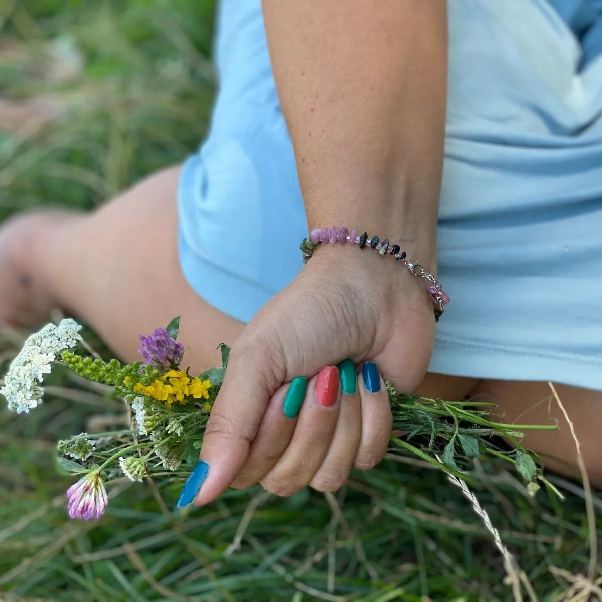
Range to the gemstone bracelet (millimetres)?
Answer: 388
